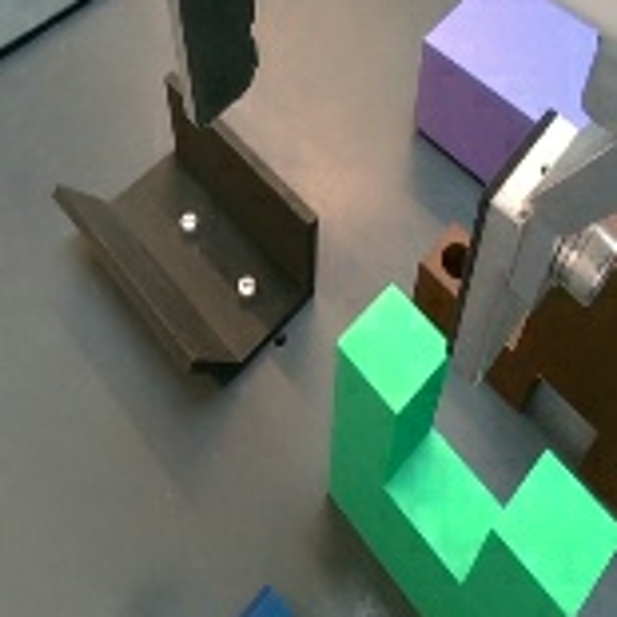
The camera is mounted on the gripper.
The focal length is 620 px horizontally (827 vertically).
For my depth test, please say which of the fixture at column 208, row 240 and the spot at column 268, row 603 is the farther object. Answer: The fixture at column 208, row 240.
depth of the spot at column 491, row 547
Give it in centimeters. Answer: Roughly 19.9 centimeters.
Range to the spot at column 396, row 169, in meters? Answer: Roughly 0.398 meters.
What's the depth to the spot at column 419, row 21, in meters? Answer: Roughly 0.465 meters.
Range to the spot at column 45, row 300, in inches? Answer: Roughly 13.8 inches.
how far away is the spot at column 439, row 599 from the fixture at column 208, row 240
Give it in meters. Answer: Roughly 0.198 meters.
